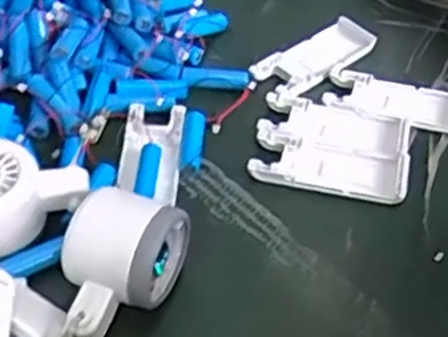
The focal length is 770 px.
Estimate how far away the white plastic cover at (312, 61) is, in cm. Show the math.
Endpoints: (255, 81), (360, 25)
Real size ~ 9.2 cm
Size in pixels = sqrt((360 - 255)**2 + (81 - 25)**2) = 119 px
Depth = focal length * real size / size in pixels = 770 * 9.2 / 119 = 59.5 cm
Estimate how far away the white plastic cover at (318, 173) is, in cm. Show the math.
Endpoints: (250, 159), (407, 187)
Real size ~ 10.7 cm
Size in pixels = sqrt((407 - 250)**2 + (187 - 159)**2) = 159 px
Depth = focal length * real size / size in pixels = 770 * 10.7 / 159 = 51.8 cm
